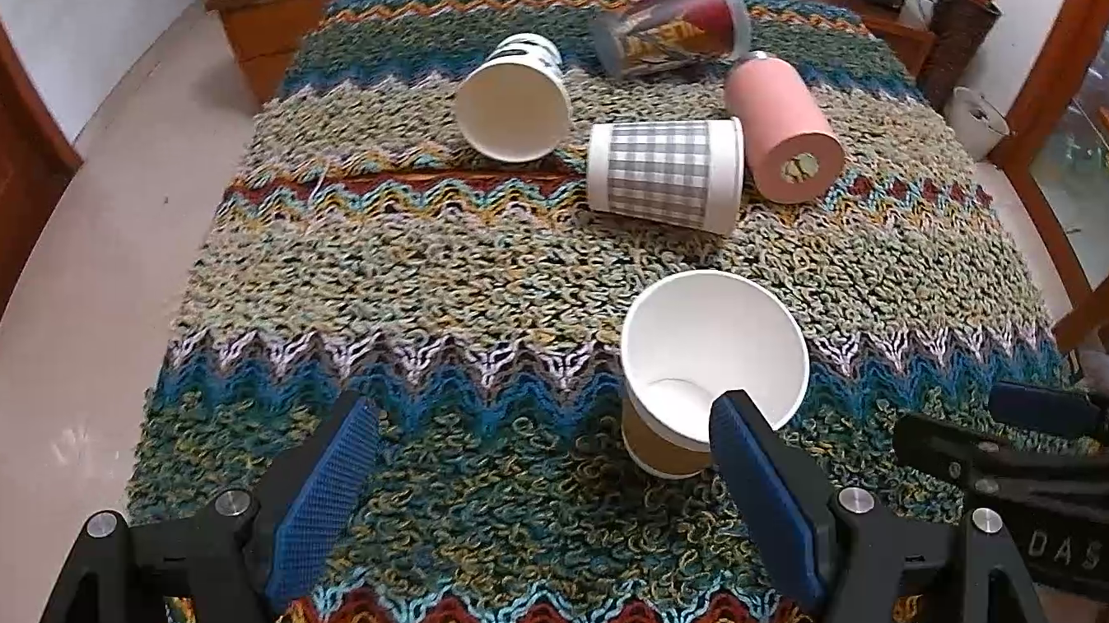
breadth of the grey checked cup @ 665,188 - 5.9 centimeters
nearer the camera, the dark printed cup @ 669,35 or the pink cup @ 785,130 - the pink cup
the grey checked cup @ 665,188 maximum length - 8.6 centimeters
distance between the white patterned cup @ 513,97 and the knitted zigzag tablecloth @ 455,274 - 11.3 centimeters
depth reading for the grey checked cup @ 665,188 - 26.5 centimeters
